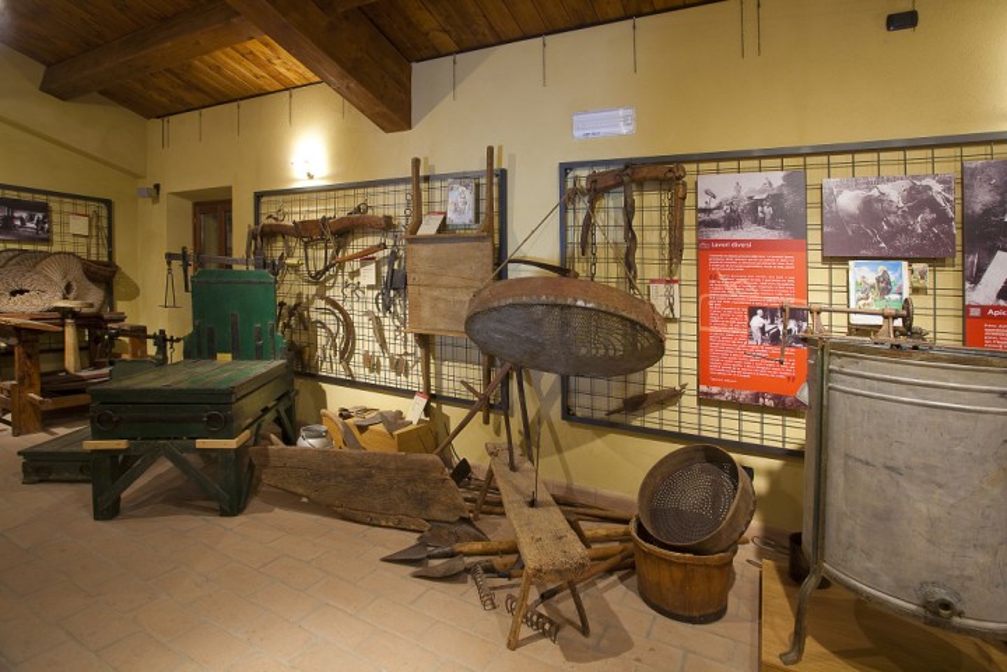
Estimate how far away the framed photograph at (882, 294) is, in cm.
238.5
